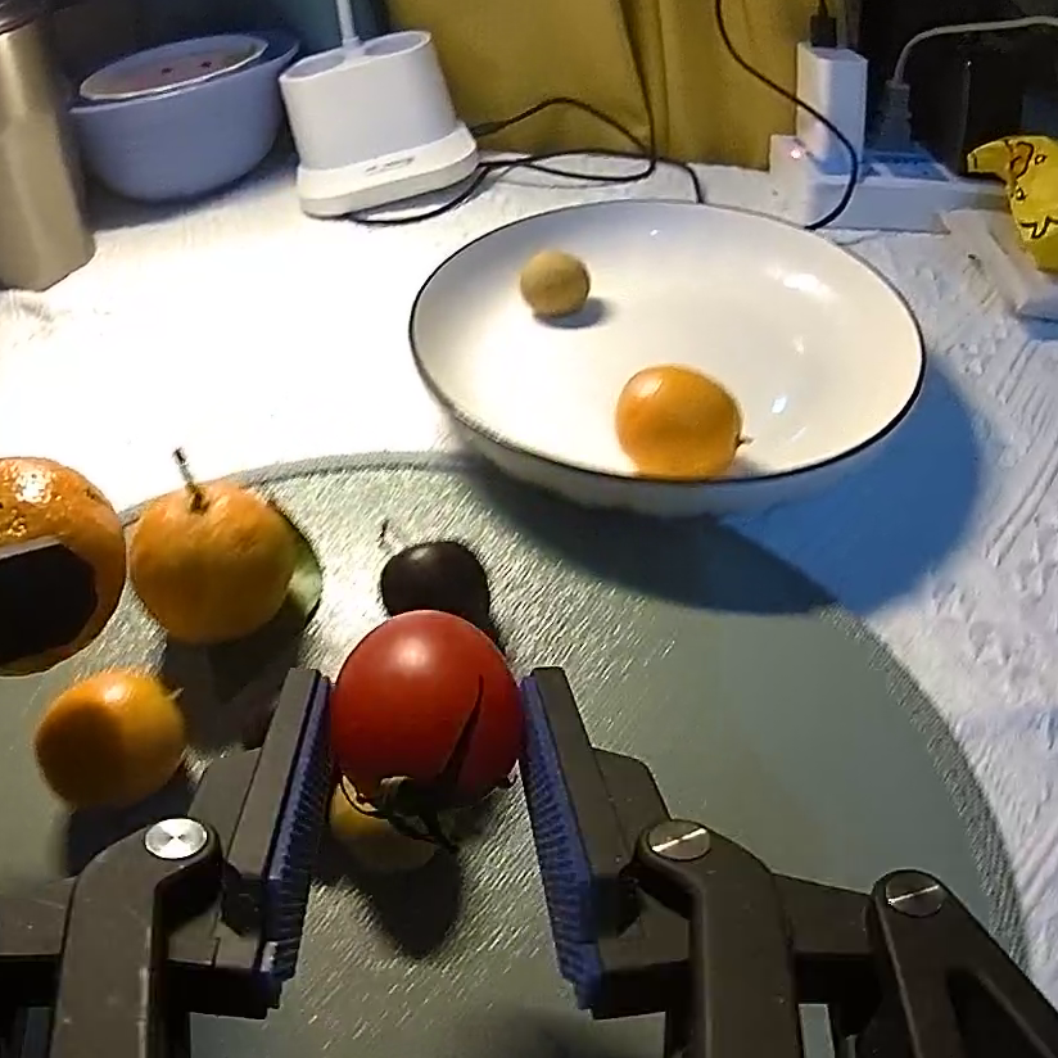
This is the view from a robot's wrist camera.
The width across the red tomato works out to 28 millimetres.
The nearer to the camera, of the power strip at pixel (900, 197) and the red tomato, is the red tomato.
